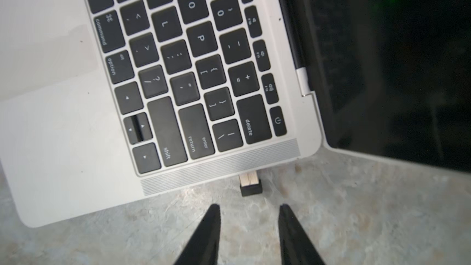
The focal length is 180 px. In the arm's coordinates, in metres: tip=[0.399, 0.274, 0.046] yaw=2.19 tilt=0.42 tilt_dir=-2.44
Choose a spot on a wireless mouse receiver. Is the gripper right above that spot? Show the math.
Wireless mouse receiver: at (251, 185)
Where the gripper would land: (254, 188)
Error right in the picture ≈ -0.002 m
Error up in the picture ≈ 0.001 m
Picture right, in the arm's axes = (cos(yaw), sin(yaw)) = (cos(2.19), sin(2.19)) = (-0.580, 0.814)
Picture up, in the arm's axes = (-sin(yaw), cos(yaw)) = (-0.814, -0.580)
Move = error right × picture right + error up × picture up = -0.002 × (-0.580, 0.814) + 0.001 × (-0.814, -0.580) = (0.000, -0.002) m
Target = tip + move = (0.399, 0.274) + (0.000, -0.002) = (0.399, 0.272) m
Distance to move = √(0.000² + (-0.002)²) = 0.002 m
Lined up (within 0.02 m)? 0.002 < 0.02, so yes
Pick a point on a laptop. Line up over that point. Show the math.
Laptop: at (56, 116)
Where the gripper would land: (254, 188)
Error right in the picture ≈ -0.132 m
Error up in the picture ≈ 0.045 m
Picture right, in the arm's axes = (cos(yaw), sin(yaw)) = (cos(2.19), sin(2.19)) = (-0.580, 0.814)
Picture up, in the arm's axes = (-sin(yaw), cos(yaw)) = (-0.814, -0.580)
Move = error right × picture right + error up × picture up = -0.132 × (-0.580, 0.814) + 0.045 × (-0.814, -0.580) = (0.040, -0.134) m
Target = tip + move = (0.399, 0.274) + (0.040, -0.134) = (0.439, 0.140) m
Distance to move = √(0.040² + (-0.134)²) = 0.140 m
Already lined up (within 0.02 m)? 0.140 ≥ 0.02, so no
